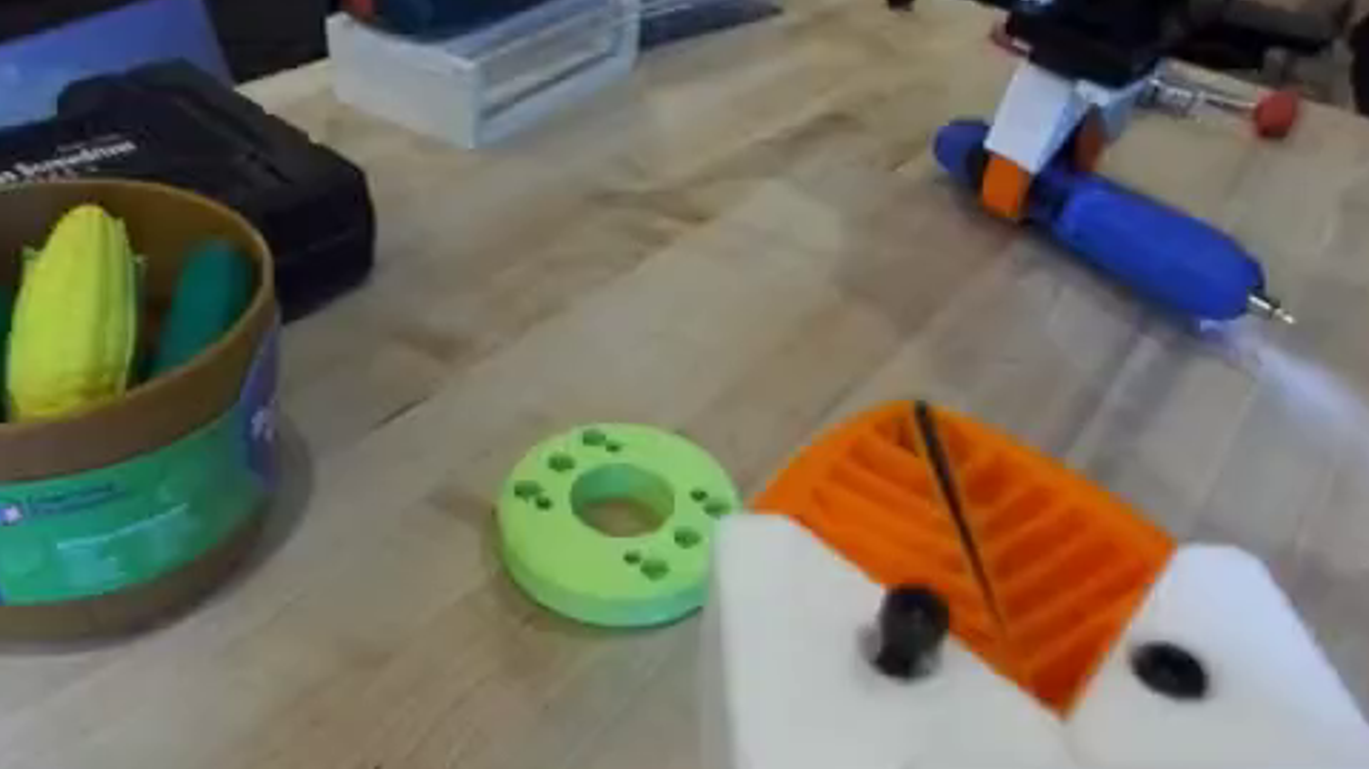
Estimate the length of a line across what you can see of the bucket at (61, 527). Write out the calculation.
True span ≈ 14.9 cm
Edges: (18, 187), (18, 638)
Span in pixels = 638 - 187 = 451 px
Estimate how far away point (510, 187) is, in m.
0.59
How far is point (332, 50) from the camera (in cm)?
63.8
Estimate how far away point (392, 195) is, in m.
0.57
